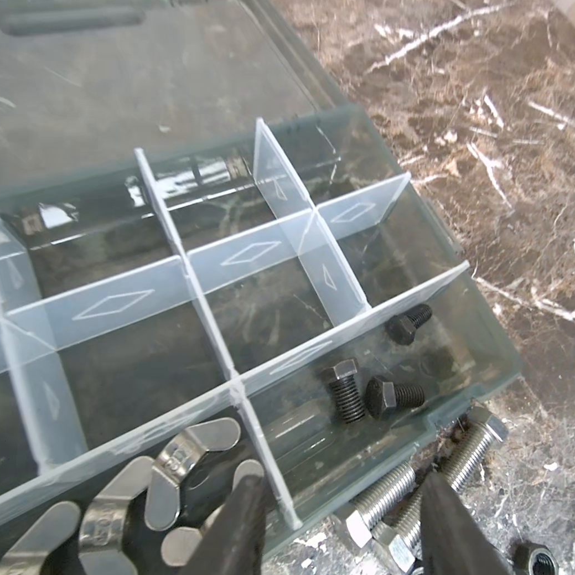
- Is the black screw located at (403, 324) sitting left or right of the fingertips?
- Easy: right.
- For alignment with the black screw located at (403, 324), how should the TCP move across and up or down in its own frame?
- Move the gripper 4.1 centimeters to the right and 3.9 centimeters down.
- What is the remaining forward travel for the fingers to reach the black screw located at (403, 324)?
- Looks like 14.0 centimeters.
